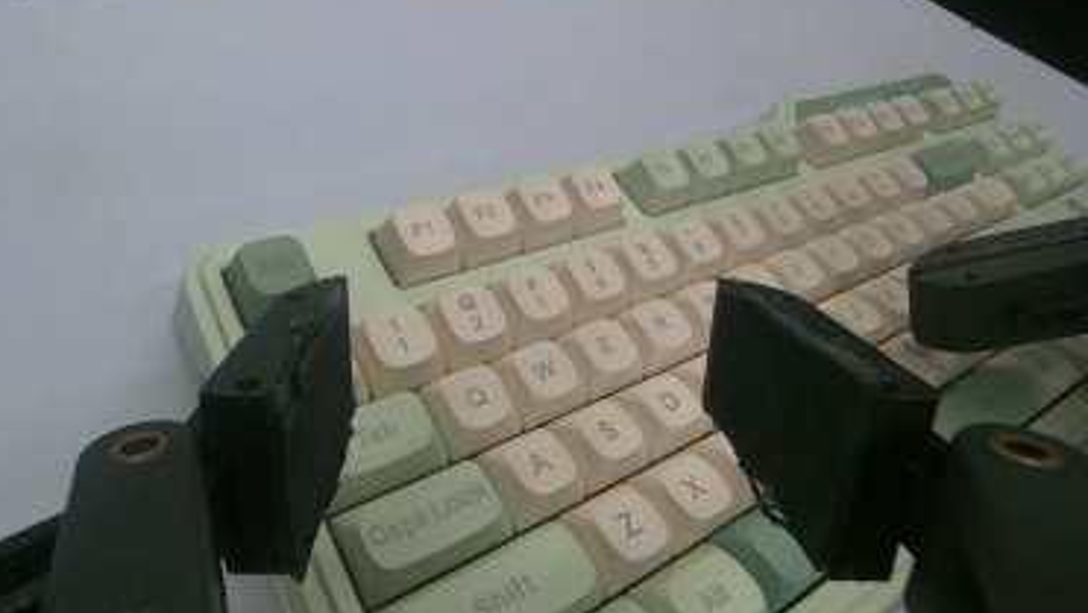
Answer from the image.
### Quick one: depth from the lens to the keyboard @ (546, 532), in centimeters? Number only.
12.4

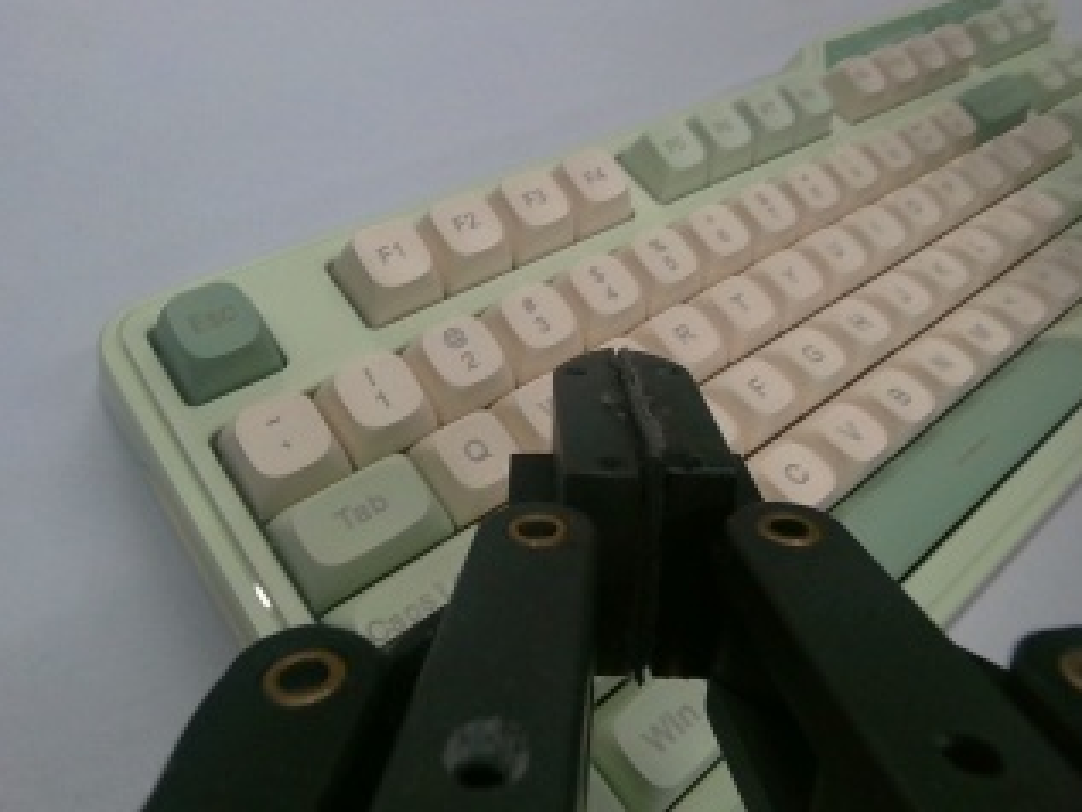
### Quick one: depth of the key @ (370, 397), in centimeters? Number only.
13.5

